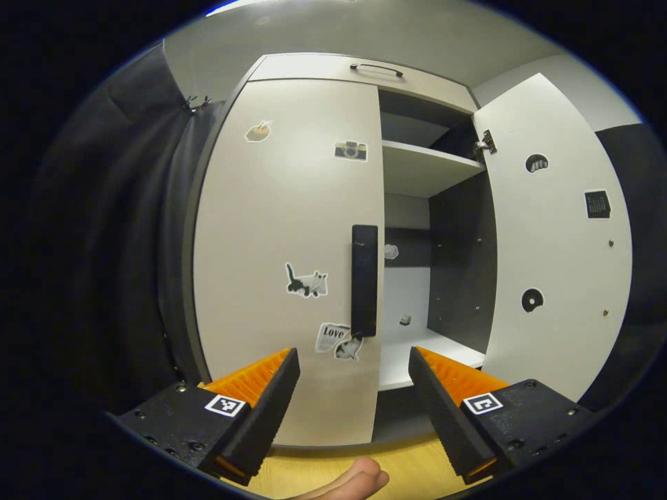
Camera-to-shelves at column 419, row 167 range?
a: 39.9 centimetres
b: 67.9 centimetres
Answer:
a
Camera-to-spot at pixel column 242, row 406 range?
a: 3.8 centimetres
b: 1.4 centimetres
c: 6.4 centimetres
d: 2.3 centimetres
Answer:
c
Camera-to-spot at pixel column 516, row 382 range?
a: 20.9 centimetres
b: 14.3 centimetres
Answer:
a
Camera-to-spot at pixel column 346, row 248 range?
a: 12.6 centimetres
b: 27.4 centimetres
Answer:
b
